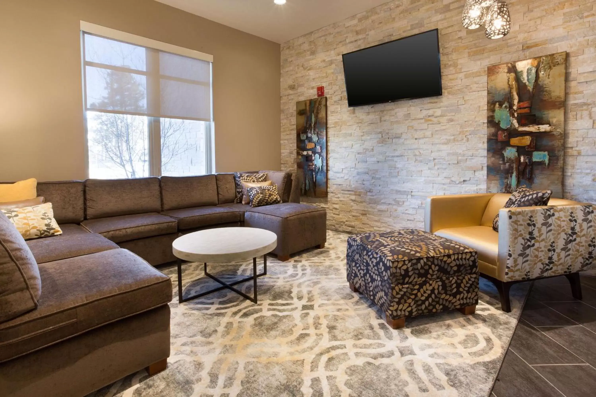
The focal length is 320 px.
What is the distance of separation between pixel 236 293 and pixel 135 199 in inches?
64.9

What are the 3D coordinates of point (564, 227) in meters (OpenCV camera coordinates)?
(1.73, 0.19, 2.07)

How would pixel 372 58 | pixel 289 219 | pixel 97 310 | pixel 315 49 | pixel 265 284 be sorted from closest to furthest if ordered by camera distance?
pixel 97 310, pixel 265 284, pixel 289 219, pixel 372 58, pixel 315 49

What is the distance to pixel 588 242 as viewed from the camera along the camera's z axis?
213 centimetres

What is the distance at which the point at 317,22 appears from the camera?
4.33m

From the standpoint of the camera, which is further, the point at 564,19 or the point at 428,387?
the point at 564,19

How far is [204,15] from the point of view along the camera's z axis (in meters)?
4.10

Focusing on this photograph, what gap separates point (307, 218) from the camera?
3.37 m

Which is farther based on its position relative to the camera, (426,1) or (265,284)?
(426,1)

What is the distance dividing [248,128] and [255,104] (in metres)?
0.39

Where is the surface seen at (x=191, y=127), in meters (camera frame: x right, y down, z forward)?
(-1.43, -0.95, 4.27)

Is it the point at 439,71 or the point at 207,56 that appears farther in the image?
the point at 207,56

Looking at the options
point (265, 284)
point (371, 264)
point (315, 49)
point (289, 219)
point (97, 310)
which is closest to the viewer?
point (97, 310)

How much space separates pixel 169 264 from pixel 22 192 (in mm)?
1324

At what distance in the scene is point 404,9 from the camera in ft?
11.9

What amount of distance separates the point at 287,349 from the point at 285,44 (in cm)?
468

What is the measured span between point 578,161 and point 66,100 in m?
4.73

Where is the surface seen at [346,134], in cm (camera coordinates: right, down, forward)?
(66, -87, 432)

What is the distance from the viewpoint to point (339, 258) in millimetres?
3264

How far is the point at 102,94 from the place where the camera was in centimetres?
343

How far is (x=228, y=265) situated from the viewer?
308 centimetres

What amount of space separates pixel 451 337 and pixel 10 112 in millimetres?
3999

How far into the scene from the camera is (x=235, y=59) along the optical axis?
4.58m
